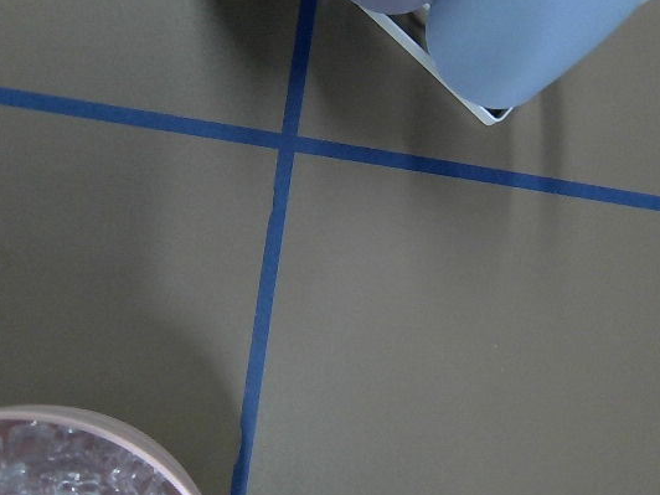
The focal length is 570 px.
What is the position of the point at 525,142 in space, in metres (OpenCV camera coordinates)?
(0.129, -0.070, 0.381)

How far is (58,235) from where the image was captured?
1.126 feet

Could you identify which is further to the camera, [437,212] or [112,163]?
[437,212]

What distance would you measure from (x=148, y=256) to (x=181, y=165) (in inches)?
2.32

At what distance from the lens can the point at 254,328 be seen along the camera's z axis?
36.0 cm

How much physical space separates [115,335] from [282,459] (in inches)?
5.11

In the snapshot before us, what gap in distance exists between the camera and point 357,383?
0.37 m

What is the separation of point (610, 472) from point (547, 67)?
28.6cm

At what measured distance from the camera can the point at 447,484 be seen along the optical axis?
37.8cm

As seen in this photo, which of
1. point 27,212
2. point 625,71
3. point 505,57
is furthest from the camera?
point 625,71

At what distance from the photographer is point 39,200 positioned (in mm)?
342

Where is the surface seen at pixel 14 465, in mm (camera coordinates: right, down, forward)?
(-170, 117, 305)

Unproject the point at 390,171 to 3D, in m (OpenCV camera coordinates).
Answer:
(0.039, -0.049, 0.369)

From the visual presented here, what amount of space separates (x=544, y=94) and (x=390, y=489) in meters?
0.28

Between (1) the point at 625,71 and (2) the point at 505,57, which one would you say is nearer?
(2) the point at 505,57

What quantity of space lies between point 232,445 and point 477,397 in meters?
0.16

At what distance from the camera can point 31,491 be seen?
1.003ft

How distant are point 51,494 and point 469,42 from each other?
1.052 feet

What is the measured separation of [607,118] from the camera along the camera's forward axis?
38.9 centimetres

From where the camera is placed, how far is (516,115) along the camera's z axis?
1.247 ft

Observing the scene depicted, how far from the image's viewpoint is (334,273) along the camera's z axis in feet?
1.20

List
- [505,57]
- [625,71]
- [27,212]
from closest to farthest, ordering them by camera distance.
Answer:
1. [505,57]
2. [27,212]
3. [625,71]

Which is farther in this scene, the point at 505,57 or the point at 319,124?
the point at 319,124
